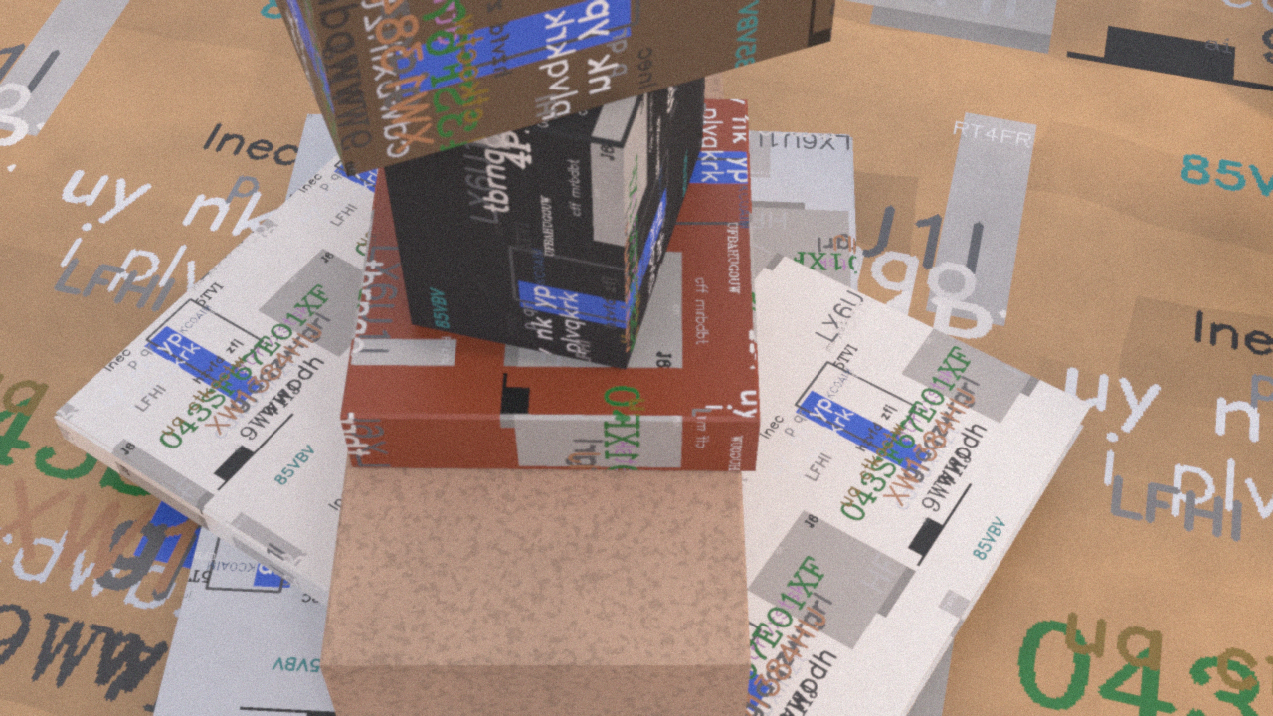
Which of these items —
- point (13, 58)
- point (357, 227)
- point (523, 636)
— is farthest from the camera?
point (13, 58)

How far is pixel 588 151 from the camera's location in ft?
0.972

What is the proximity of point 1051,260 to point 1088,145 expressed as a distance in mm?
52

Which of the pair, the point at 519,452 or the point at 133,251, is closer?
the point at 519,452

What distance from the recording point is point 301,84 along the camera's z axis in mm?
538

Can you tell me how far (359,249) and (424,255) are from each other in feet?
0.435

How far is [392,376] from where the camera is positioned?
1.133ft

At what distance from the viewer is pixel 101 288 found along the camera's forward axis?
48.5 centimetres

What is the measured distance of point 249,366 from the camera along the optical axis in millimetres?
435

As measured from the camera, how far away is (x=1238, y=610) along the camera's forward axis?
418 mm

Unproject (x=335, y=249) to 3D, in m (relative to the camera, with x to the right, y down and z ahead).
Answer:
(-0.085, -0.031, 0.460)

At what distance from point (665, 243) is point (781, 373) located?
0.271 ft

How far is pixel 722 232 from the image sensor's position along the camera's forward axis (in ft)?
1.215

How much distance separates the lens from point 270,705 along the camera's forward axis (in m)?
0.386

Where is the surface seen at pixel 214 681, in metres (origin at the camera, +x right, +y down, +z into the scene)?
(-0.101, 0.077, 0.390)

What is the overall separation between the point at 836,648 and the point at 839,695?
0.012 m

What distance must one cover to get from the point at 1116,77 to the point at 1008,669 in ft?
0.740

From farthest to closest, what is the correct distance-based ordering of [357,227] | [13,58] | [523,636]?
[13,58] > [357,227] > [523,636]

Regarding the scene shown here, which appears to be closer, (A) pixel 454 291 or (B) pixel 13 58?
(A) pixel 454 291

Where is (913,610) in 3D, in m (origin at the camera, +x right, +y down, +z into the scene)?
(0.066, 0.060, 0.389)

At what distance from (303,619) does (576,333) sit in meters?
0.115

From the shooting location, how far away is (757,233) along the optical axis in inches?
18.81
